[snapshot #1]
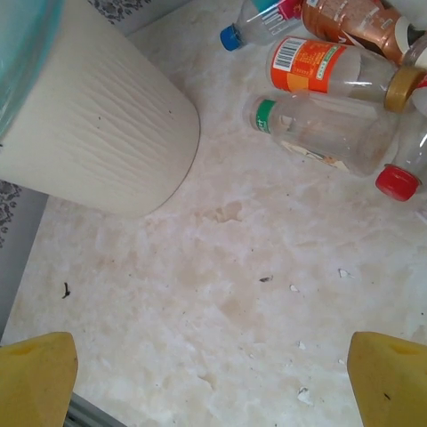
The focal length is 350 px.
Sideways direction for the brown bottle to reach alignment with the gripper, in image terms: left.
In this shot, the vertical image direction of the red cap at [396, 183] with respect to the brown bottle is down.
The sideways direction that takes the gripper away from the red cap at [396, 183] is left.
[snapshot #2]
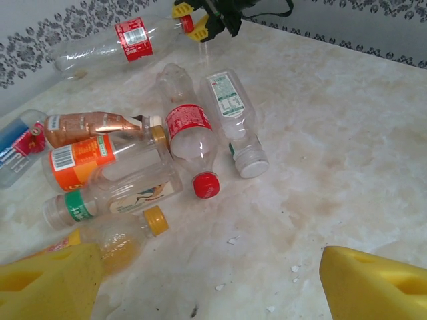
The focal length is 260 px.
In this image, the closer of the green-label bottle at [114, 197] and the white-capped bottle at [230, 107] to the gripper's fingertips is the green-label bottle.
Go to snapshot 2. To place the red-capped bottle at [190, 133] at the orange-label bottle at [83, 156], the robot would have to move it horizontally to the left in the image.
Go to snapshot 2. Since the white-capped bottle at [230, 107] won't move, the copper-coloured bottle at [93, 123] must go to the right in the image to meet it.
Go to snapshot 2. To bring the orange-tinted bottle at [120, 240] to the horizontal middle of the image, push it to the right.
